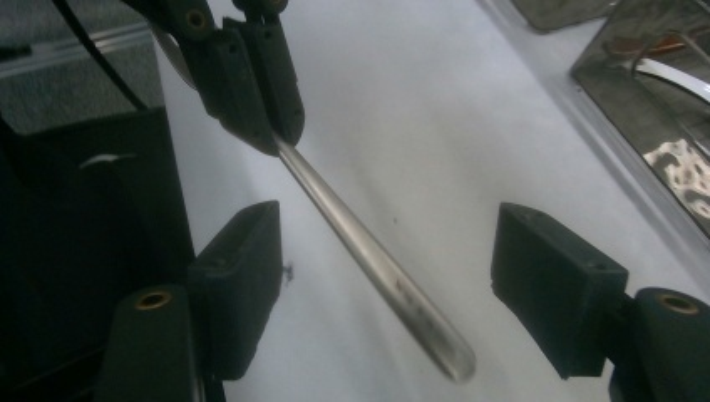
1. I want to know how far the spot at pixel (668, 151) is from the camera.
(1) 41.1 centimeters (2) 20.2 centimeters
2
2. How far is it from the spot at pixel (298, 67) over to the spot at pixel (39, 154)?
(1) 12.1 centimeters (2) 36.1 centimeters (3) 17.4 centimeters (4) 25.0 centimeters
3
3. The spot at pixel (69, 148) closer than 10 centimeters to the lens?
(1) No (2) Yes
1
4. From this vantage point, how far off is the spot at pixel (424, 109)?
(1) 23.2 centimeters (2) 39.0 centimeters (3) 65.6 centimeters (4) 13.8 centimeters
1
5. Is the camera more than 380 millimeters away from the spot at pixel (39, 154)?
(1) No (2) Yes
1
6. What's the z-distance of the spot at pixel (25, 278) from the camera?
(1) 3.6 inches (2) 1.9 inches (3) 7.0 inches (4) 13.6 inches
3
